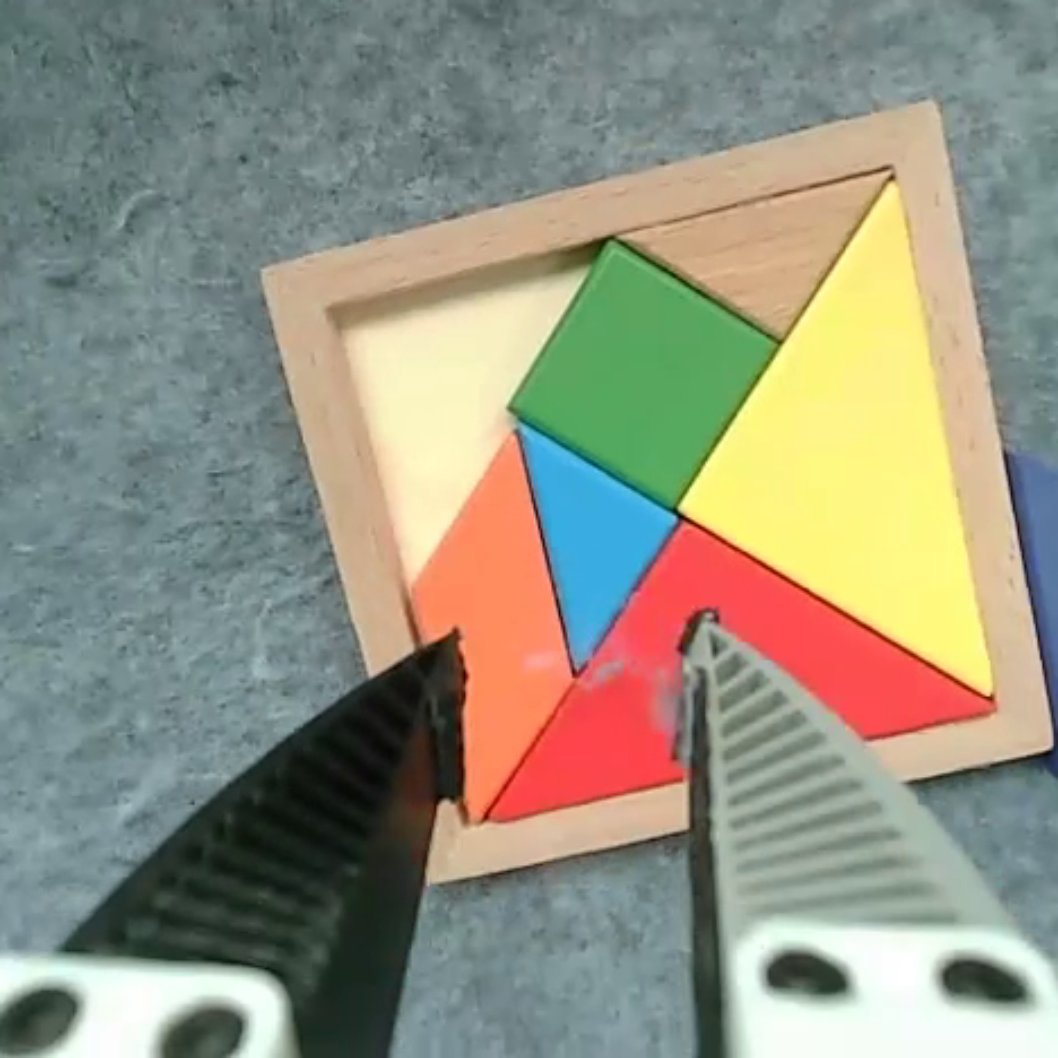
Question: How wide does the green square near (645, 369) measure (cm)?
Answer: roughly 3.5 centimetres

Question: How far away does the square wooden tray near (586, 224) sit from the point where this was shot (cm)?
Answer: 17.7 centimetres or so.

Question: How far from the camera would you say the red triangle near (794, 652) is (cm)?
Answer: Somewhere near 18.5 centimetres.

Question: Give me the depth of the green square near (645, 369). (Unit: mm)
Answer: About 179 millimetres from the camera.

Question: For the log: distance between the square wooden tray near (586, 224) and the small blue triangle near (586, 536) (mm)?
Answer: Somewhere around 55 millimetres.

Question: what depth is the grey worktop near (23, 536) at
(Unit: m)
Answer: Estimated at 0.197 metres.

